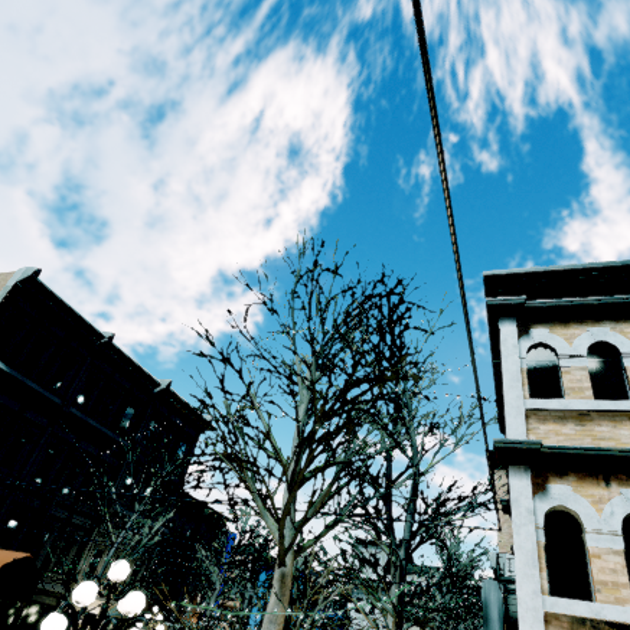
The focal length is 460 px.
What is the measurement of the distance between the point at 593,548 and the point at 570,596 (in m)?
0.69

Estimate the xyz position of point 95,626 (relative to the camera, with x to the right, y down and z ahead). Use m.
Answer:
(-2.47, 3.53, 5.59)

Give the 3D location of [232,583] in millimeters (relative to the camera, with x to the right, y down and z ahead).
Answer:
(-4619, 15352, 27680)

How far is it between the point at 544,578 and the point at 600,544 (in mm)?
899

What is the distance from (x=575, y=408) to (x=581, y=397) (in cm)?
29

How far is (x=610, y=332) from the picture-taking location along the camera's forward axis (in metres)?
7.85

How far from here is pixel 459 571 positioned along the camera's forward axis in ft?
77.2

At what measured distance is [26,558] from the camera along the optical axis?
1690cm

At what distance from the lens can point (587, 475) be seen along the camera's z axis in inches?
265

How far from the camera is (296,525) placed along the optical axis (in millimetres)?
7272

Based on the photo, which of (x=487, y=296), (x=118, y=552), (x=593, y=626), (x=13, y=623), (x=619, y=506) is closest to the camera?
(x=593, y=626)

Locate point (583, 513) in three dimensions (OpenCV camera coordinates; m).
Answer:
(3.82, 2.80, 6.46)

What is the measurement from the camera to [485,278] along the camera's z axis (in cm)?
913

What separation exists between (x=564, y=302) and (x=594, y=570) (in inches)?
171

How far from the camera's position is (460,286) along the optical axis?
2572 mm

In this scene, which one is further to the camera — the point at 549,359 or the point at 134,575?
the point at 134,575

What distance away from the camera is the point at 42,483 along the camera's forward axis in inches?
865

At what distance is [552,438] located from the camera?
7192 millimetres

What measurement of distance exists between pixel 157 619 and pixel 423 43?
2608 centimetres

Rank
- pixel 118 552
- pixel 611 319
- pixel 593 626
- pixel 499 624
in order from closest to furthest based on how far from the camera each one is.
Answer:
pixel 593 626 < pixel 611 319 < pixel 499 624 < pixel 118 552

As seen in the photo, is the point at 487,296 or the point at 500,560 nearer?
the point at 487,296

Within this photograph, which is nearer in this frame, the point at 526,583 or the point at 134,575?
the point at 526,583

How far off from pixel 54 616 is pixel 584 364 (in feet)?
26.6
